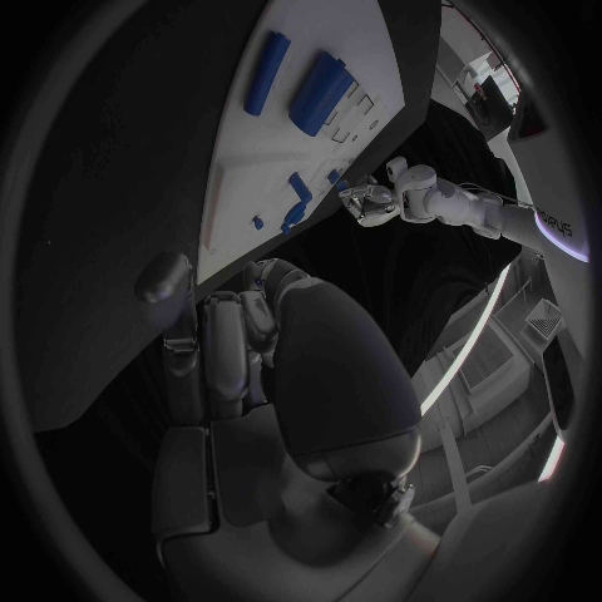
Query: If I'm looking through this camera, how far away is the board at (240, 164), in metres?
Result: 0.127 m
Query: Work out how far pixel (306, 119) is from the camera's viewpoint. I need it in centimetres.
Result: 10.8 cm
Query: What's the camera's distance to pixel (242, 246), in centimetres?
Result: 30.2 cm
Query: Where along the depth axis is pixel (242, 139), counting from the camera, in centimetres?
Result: 11.5 cm
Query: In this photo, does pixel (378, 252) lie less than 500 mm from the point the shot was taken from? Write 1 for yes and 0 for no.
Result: 0
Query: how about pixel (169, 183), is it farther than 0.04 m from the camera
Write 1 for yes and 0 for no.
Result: 1
